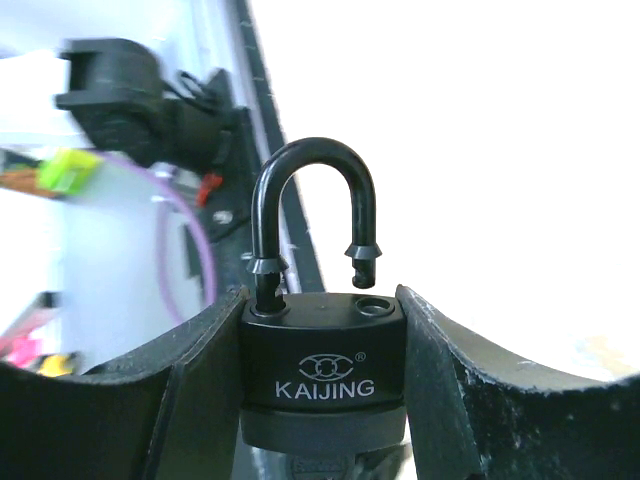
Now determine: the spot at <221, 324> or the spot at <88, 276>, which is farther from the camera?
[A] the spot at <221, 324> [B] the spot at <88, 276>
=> B
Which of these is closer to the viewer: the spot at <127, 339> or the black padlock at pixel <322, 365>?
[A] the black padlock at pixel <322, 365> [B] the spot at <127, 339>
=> A
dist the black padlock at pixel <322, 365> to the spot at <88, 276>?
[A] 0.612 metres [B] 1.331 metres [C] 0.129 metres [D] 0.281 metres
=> A
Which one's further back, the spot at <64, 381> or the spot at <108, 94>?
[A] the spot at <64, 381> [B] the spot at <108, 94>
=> B
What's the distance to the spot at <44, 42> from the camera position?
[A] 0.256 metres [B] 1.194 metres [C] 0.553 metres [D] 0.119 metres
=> C
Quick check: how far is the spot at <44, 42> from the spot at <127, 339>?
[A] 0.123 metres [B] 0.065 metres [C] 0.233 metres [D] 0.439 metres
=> D
